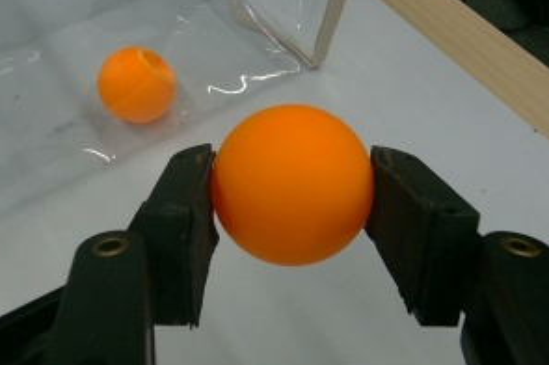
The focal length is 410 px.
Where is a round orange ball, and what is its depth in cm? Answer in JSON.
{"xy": [293, 183], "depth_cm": 7.7}
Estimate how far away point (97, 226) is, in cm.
19.7
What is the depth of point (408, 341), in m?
0.19
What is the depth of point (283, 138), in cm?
7.9
